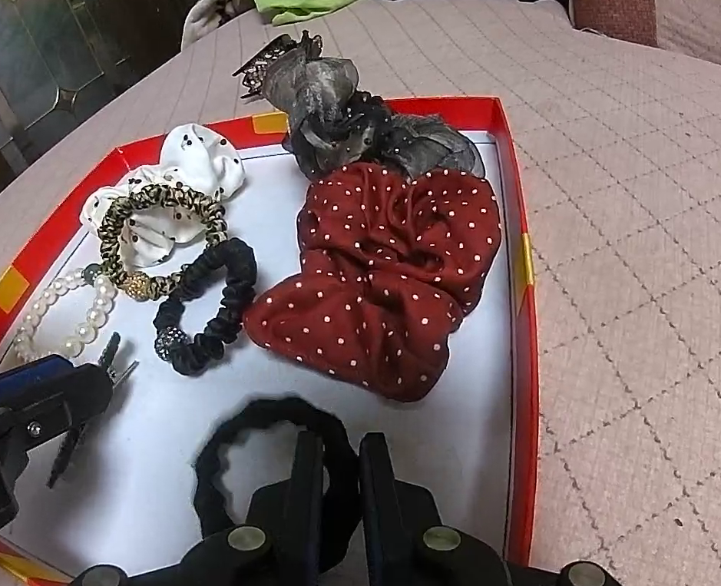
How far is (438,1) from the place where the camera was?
0.48m

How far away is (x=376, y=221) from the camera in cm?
16.7

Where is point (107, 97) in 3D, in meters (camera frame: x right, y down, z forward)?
(-0.535, -0.430, 0.848)

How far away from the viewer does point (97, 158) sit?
0.39m

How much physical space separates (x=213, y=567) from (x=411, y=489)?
0.04 meters

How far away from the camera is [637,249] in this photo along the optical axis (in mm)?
184

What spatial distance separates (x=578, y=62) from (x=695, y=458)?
1.145ft

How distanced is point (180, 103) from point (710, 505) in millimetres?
511

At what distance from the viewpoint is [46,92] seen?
0.73 meters

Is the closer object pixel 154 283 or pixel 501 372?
pixel 501 372

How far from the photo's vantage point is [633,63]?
0.34 m

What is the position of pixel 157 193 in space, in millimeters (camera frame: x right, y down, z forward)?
(-89, -45, 192)

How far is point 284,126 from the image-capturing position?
10.83 inches

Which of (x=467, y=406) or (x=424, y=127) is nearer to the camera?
(x=467, y=406)

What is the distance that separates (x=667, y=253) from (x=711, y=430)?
87 millimetres

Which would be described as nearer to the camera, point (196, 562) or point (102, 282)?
point (196, 562)

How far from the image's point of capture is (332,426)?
14.2 cm
